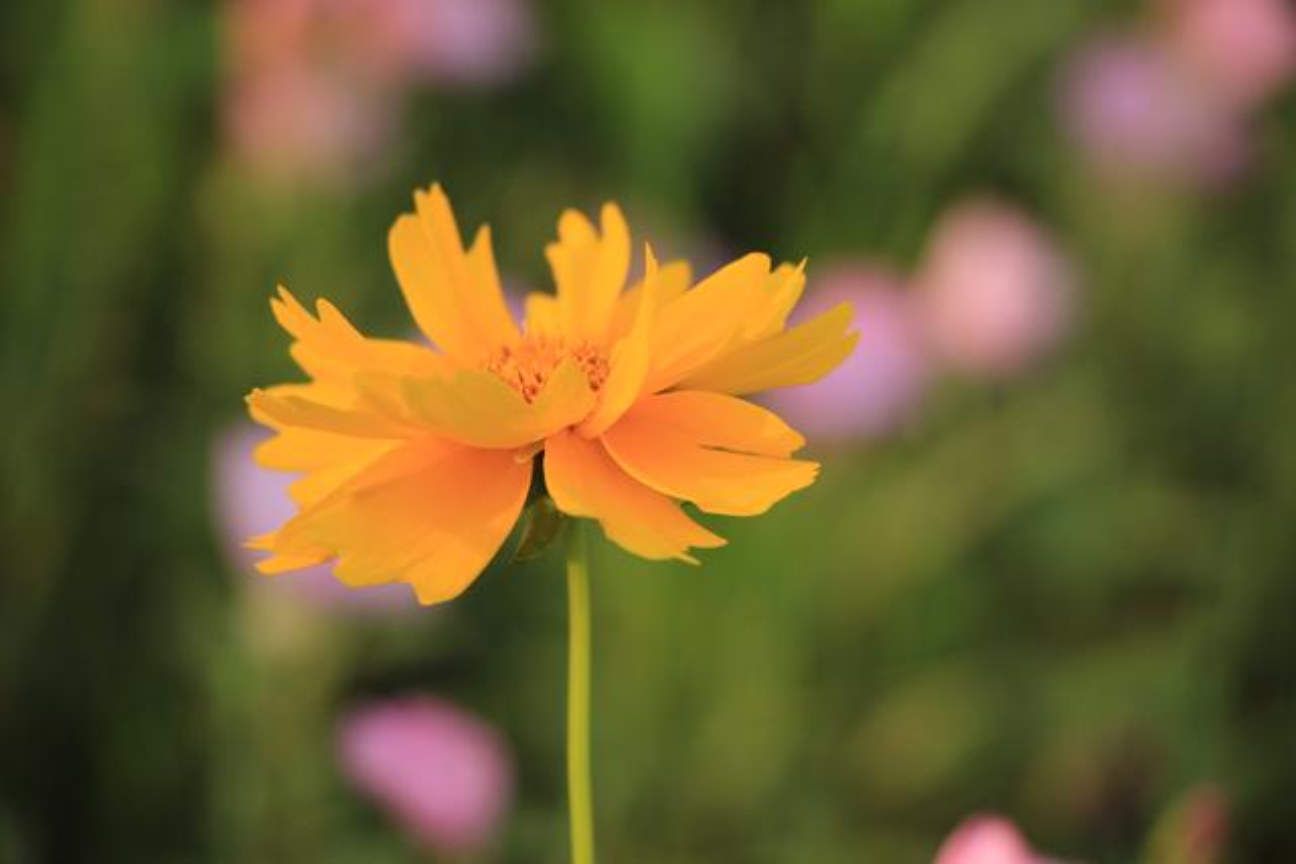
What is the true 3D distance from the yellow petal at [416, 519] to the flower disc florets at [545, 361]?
1.4 inches.
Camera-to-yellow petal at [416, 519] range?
8.6 inches.
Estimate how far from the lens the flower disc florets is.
9.8 inches.
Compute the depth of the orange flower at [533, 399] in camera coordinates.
9.4 inches.
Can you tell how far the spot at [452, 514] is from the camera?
8.7 inches.
